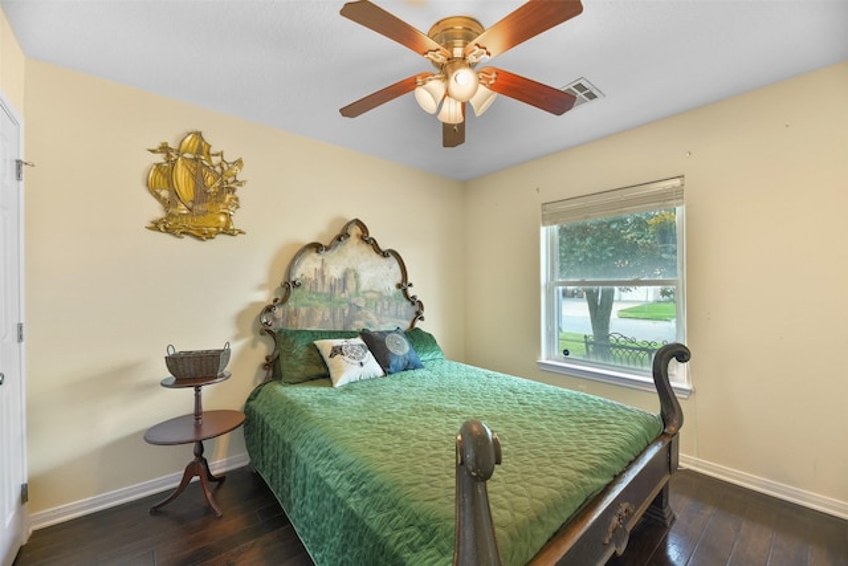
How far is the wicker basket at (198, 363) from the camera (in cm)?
202.1
